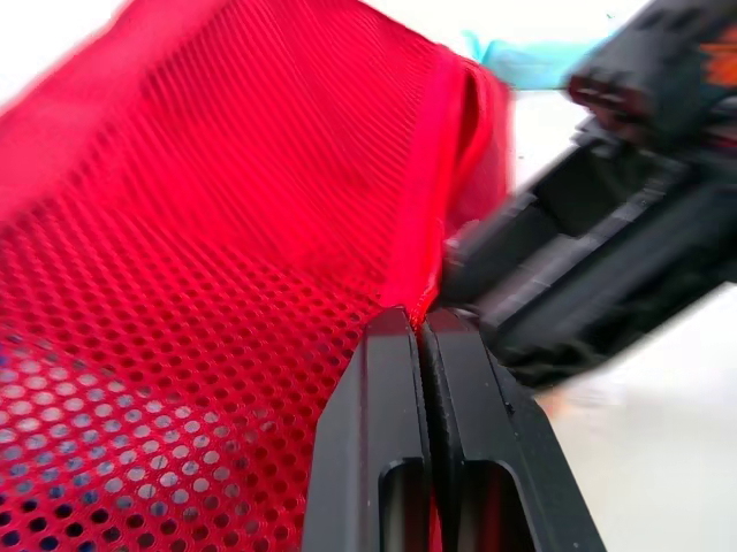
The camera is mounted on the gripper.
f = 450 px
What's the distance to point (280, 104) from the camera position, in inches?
6.0 in

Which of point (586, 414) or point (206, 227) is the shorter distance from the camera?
Point (206, 227)

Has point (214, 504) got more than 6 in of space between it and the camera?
No

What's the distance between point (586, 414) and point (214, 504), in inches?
4.5 in

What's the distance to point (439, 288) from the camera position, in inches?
4.6 in

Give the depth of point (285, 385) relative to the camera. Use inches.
4.0 in

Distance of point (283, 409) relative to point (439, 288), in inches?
1.9 in

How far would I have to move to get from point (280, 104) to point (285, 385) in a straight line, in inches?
3.8 in

